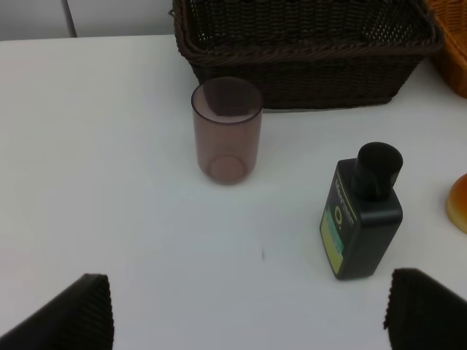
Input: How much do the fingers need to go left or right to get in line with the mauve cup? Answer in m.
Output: 0.010 m to the left
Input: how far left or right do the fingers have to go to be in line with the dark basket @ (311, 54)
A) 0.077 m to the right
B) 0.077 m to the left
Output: A) 0.077 m to the right
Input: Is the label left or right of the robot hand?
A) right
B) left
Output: A) right
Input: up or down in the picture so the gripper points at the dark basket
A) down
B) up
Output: B) up
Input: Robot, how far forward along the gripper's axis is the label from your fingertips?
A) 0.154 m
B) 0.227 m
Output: B) 0.227 m
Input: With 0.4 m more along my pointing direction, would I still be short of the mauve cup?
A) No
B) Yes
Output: A) No
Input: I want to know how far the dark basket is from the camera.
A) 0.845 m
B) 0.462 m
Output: B) 0.462 m
